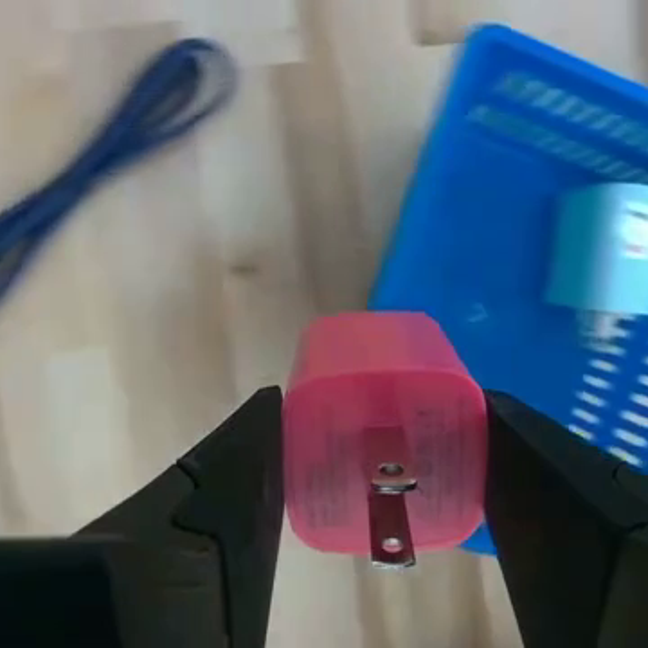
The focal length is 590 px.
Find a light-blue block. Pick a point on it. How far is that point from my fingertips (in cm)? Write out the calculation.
Where the fingertips would meet: at (390, 422), depth ≈ 10.9 cm
Light-blue block: at (611, 247), depth ≈ 19.4 cm
Ahead = object depth − fingertip depth = 19.4 − 10.9 = 8.5 cm
Right of the fingertips ≈ 8.2 cm
Down from the fingertips ≈ -4.3 cm
Distance = √(ahead² + right² + down²) = √(8.5² + 8.2² + (-4.3)²) = 12.6 cm
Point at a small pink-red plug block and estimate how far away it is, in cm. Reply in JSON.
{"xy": [382, 456], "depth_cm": 9.2}
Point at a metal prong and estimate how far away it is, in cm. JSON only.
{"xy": [389, 513], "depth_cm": 8.8}
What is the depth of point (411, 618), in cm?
24.7
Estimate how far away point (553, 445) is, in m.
0.083
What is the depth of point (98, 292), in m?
0.219
